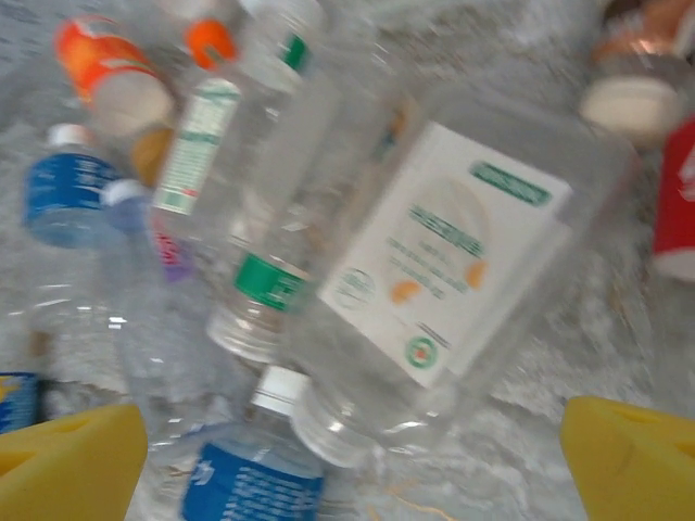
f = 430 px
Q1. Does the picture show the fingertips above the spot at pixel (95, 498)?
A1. yes

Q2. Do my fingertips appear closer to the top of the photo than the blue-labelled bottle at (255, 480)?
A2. yes

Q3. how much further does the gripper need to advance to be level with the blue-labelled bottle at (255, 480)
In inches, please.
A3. 2.0 inches

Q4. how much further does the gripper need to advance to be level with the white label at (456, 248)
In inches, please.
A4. 3.0 inches

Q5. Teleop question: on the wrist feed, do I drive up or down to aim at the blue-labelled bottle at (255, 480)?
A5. down

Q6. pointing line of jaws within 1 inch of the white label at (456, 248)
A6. no

